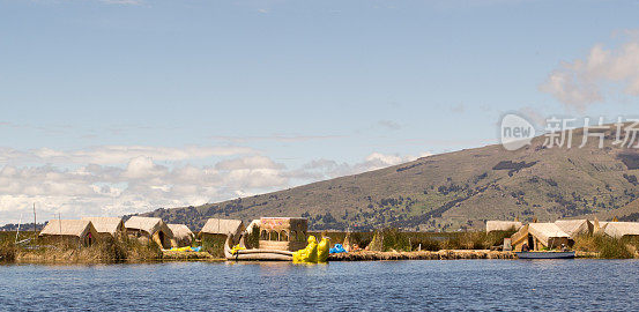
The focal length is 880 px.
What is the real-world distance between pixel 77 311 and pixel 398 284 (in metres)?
28.9

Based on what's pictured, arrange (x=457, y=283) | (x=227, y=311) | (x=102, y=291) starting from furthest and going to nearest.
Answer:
1. (x=457, y=283)
2. (x=102, y=291)
3. (x=227, y=311)

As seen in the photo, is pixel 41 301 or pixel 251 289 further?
pixel 251 289

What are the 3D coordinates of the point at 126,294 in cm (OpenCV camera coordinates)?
(-1269, 908, 5800)

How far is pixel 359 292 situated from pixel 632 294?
18955mm

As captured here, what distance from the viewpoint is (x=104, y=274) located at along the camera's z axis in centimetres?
7538

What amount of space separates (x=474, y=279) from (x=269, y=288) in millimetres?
21230

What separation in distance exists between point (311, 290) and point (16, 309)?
22252mm

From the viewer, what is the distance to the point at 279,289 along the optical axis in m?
63.7

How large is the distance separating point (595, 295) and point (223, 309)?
26549 mm

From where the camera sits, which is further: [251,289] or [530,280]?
[530,280]

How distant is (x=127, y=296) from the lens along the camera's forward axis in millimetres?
56444

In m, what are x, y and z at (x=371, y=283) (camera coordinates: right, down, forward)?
(4.06, 10.01, 69.69)

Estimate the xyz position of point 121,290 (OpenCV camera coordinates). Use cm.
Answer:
(-1355, 923, 6045)

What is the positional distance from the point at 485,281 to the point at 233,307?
1180 inches

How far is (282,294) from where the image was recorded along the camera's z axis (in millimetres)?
60233

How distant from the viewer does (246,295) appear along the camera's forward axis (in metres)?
58.9

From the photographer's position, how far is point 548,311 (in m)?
51.1

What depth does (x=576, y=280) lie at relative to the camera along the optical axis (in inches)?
2988

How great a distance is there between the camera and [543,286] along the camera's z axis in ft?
228

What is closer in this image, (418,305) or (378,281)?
(418,305)

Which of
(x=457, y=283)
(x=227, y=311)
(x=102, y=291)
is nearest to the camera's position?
(x=227, y=311)

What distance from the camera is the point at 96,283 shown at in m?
65.7
